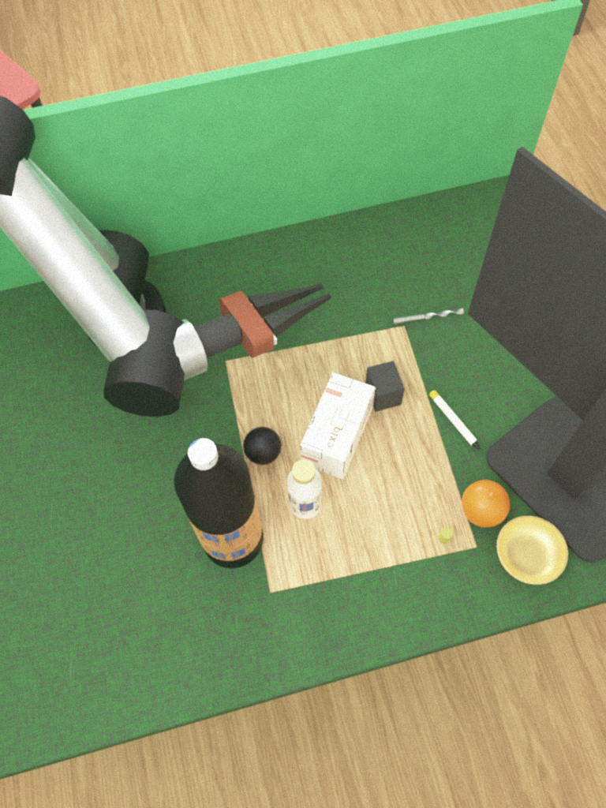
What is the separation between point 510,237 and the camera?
2.960 ft

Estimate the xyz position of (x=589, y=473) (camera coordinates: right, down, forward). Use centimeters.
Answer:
(38.4, 9.3, 101.4)

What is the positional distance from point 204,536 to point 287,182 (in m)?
0.622

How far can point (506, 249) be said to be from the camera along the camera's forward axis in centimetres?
92.1

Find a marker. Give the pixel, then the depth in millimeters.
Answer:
(454, 419), 1151 millimeters

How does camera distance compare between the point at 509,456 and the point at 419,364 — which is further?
the point at 419,364

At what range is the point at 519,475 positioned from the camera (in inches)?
43.66

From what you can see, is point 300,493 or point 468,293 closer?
point 300,493

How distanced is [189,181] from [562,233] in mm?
614

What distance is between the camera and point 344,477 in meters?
1.124

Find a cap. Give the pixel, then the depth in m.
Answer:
[445, 535], 1.052 m

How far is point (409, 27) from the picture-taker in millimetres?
2689

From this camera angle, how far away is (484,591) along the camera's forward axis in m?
1.043

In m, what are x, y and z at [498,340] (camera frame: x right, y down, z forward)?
(0.273, -0.089, 1.058)

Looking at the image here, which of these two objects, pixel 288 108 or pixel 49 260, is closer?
pixel 49 260

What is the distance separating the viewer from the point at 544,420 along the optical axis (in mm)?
1148

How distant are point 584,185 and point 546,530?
161.8 cm

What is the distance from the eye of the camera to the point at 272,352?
1.226 metres

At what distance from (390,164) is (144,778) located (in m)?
1.340
